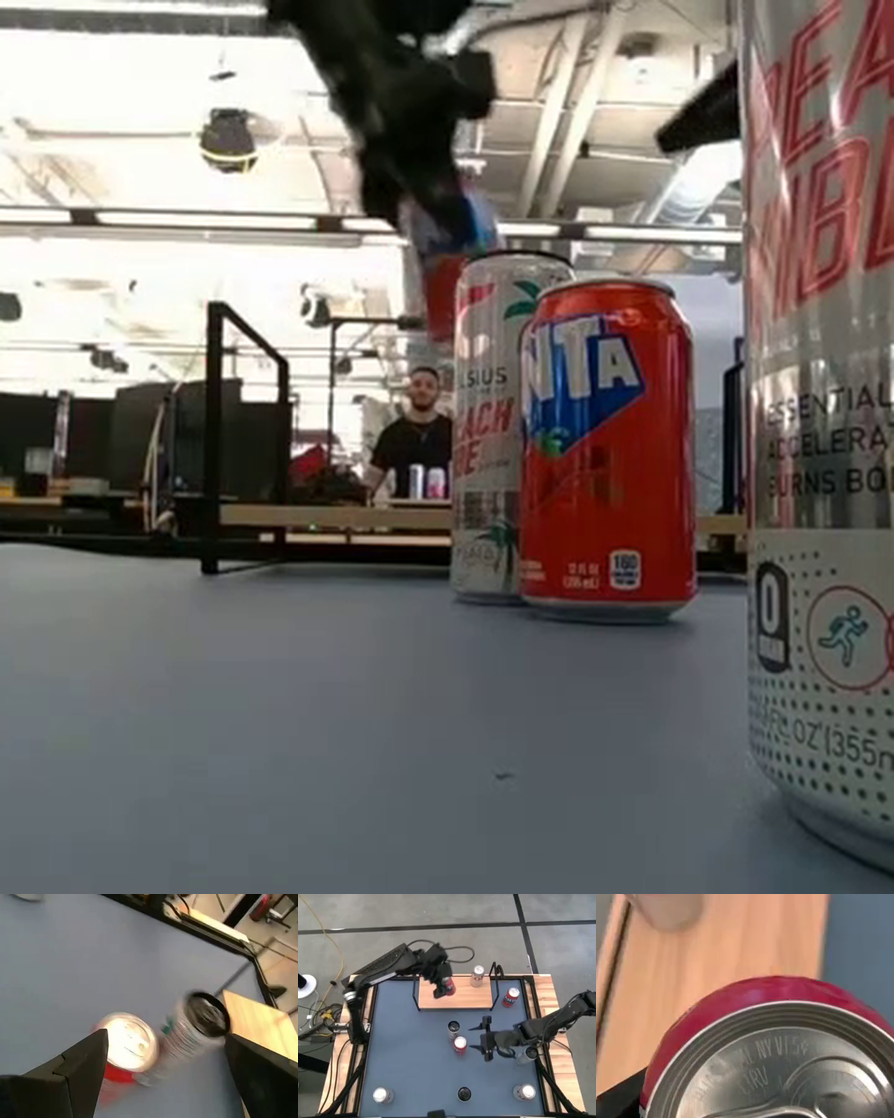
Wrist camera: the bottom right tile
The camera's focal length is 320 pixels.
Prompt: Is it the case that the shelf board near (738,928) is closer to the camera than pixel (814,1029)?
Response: no

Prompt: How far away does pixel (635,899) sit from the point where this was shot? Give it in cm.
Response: about 27.6cm

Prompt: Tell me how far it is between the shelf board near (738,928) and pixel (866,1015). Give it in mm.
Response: about 274mm

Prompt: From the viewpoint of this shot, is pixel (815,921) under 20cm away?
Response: no

